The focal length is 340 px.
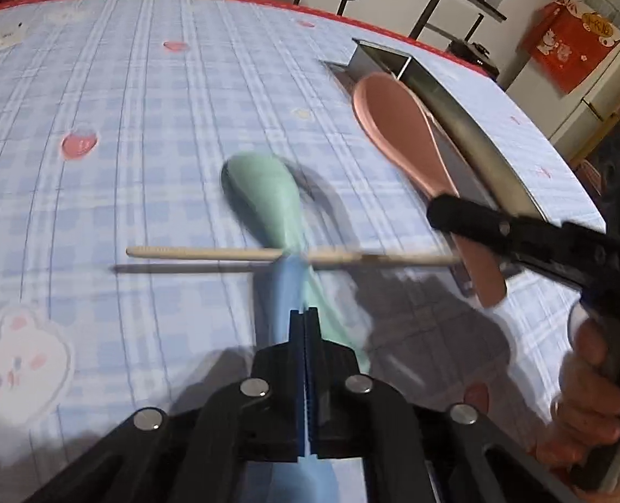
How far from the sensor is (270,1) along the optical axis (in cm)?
41.9

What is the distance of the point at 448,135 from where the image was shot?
334 mm

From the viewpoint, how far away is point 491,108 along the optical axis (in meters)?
0.51

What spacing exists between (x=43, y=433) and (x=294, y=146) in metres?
0.23

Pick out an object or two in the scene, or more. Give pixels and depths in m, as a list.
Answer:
- pale chopstick [202, 252]: 0.151 m
- green spoon [264, 199]: 0.176 m
- checked tablecloth [109, 134]: 0.177 m
- blue spoon [293, 498]: 0.106 m

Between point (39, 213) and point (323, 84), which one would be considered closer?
point (39, 213)

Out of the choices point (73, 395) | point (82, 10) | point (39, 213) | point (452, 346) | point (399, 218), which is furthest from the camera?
point (82, 10)

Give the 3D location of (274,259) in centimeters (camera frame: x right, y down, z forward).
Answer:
(-1.7, 0.4, 16.6)

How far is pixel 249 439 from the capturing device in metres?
0.07

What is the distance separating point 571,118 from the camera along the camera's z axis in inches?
51.66

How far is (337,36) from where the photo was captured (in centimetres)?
41.0

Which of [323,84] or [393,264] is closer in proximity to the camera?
[393,264]

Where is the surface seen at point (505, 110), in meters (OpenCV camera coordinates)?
(0.404, -0.284, 0.556)

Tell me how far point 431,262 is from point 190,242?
0.15 meters

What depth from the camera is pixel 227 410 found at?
70 mm

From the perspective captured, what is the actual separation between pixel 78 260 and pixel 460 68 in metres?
0.75

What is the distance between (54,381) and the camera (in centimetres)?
10.2

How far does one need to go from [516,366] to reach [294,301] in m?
0.17
